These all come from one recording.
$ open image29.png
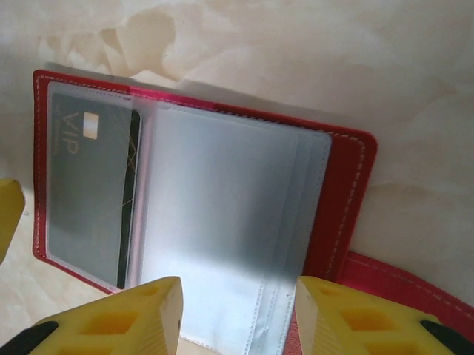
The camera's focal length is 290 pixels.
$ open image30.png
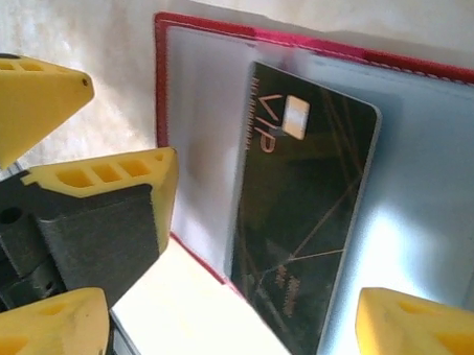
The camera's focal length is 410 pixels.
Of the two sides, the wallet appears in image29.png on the left.
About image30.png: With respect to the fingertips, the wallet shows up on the right side of the frame.
